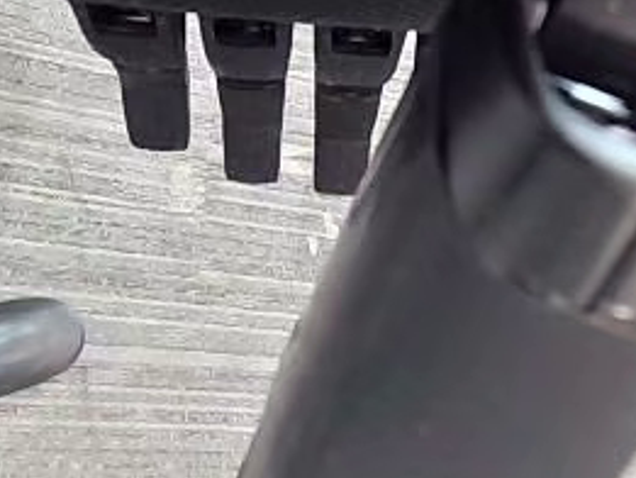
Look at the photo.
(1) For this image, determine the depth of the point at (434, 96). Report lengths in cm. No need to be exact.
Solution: 6 cm
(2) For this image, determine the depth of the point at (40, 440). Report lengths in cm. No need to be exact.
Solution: 64 cm
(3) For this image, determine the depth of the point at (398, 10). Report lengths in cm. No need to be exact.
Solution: 8 cm
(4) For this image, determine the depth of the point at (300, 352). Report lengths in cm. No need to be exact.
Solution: 8 cm
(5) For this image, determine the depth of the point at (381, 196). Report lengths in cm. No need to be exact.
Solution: 7 cm
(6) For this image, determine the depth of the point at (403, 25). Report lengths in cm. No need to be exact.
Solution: 9 cm
